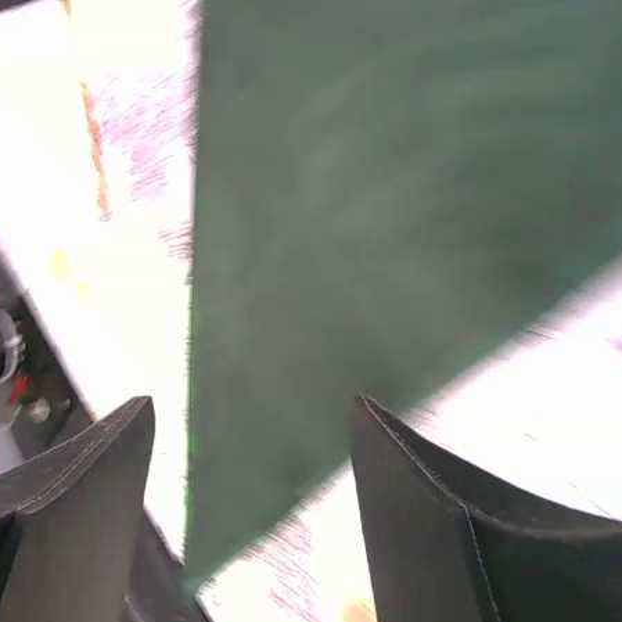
**Which way is the dark green napkin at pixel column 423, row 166, left or right of the gripper jaws? Tell me briefly.**
Right, judging by the image.

**What's the remaining forward stroke to the dark green napkin? Tell me briefly.**
Something like 6.0 inches.

